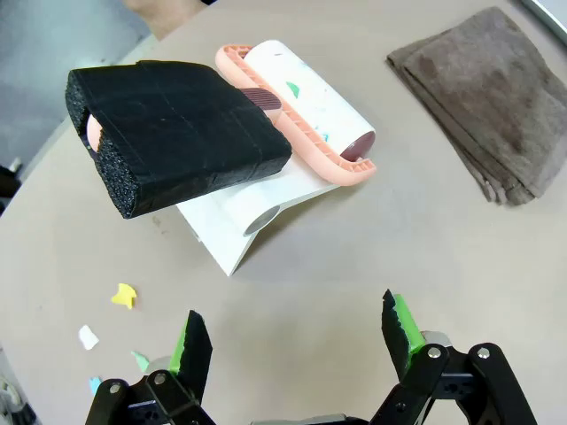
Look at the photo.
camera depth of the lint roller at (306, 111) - 18 centimeters.
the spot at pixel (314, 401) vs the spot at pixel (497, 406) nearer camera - The spot at pixel (497, 406).
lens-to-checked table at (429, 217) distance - Can't see any checked table.
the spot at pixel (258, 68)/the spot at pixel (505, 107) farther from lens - The spot at pixel (505, 107).
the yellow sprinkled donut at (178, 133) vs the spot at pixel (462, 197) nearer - No yellow sprinkled donut in this image.
